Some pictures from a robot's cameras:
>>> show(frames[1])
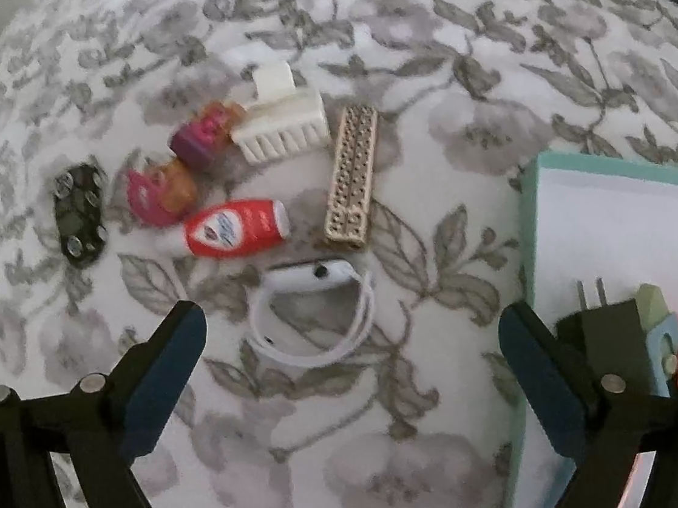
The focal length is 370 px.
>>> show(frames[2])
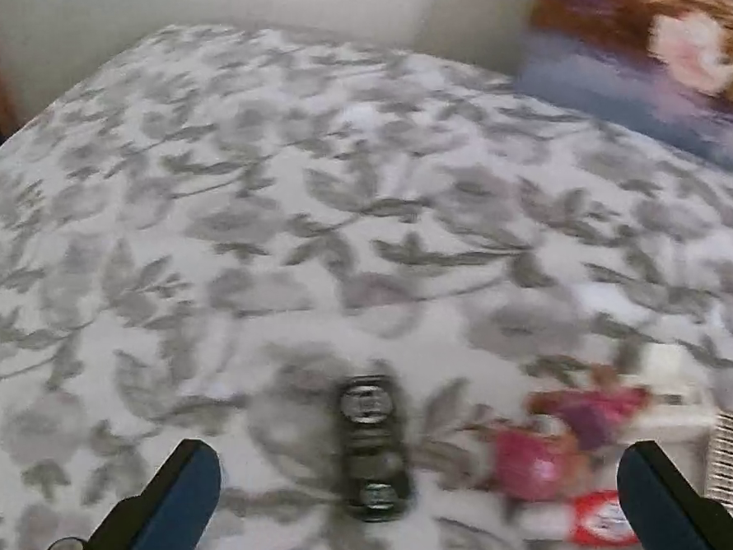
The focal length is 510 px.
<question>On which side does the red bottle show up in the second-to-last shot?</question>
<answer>Left</answer>
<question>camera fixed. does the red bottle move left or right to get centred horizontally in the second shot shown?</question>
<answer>Left</answer>
